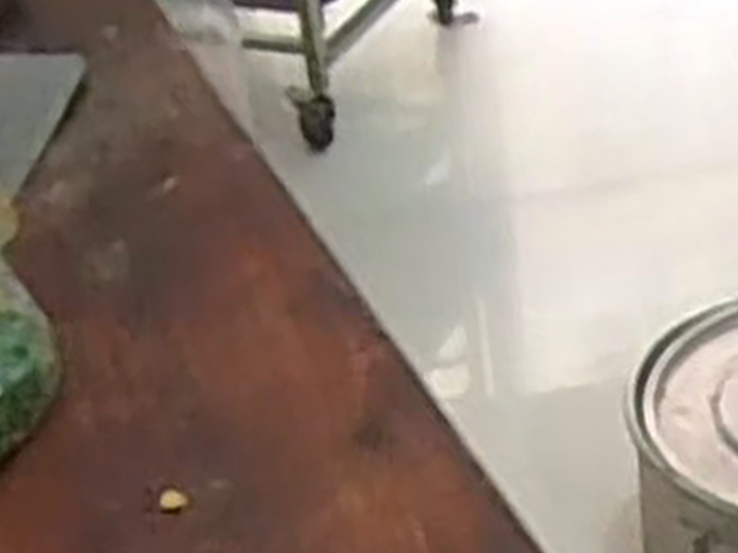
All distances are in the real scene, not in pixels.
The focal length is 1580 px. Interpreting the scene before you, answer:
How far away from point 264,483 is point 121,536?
2.63 inches

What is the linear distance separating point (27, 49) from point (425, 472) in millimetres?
457

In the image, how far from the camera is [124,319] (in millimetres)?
793

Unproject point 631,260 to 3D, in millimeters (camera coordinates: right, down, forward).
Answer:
(418, -26, 2495)

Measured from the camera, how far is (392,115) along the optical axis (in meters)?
2.38

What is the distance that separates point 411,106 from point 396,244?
21.6 centimetres

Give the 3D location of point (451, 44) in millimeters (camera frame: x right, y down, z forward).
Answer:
(130, -363, 2468)

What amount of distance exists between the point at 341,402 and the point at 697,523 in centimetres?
82.1

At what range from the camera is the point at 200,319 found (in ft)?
2.60

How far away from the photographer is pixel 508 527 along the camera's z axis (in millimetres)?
671

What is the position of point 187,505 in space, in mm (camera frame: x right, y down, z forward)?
(-78, 99, 686)

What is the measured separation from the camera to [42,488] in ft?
2.29

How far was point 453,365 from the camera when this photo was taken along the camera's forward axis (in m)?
2.73

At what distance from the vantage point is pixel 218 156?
0.91 meters

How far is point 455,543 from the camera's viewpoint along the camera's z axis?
659 millimetres

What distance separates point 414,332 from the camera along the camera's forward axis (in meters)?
2.59

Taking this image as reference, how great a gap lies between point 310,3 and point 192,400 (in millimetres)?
1505
